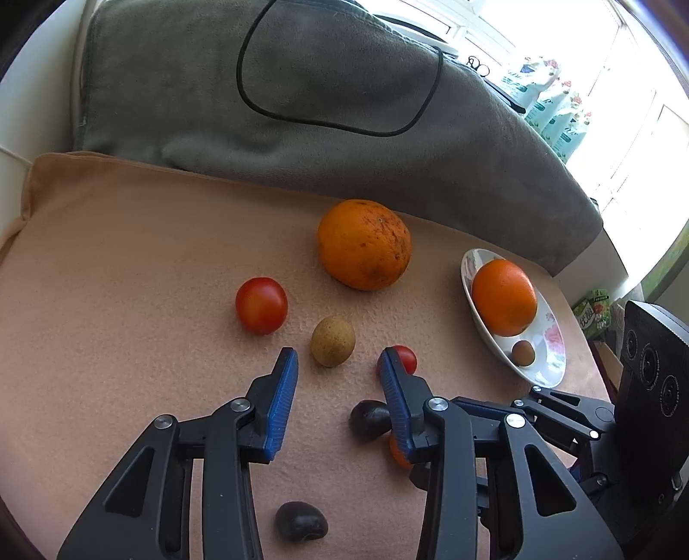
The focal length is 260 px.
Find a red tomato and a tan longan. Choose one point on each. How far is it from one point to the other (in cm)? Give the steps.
Red tomato: pixel (262, 305), depth ≈ 14.1 cm
Tan longan: pixel (333, 340), depth ≈ 14.4 cm
Offset across the image ≈ 4.4 cm
Depth offset = 14.4 - 14.1 = 0.3 cm
Total distance = sqrt(offset across the image^2 + depth offset^2) = sqrt(4.4^2 + 0.3^2) = 4.4 cm
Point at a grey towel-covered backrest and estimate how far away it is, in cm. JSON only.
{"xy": [302, 108], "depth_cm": 17.7}
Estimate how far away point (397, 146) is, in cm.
20.6
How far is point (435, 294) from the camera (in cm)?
23.8
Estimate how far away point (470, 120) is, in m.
0.192
